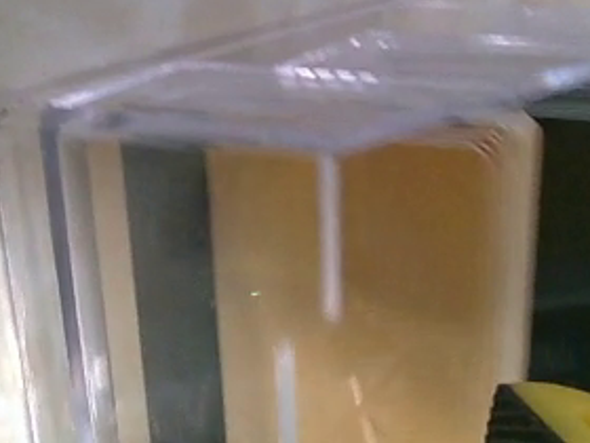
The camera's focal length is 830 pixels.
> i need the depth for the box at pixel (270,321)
about 11.8 centimeters
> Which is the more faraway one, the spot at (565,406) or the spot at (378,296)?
the spot at (378,296)
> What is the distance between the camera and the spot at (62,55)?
about 11.8 centimeters
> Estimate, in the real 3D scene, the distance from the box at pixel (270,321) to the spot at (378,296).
about 1.6 centimeters
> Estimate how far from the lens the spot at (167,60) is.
about 13.4 centimeters
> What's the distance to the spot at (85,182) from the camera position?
about 12.7 centimeters
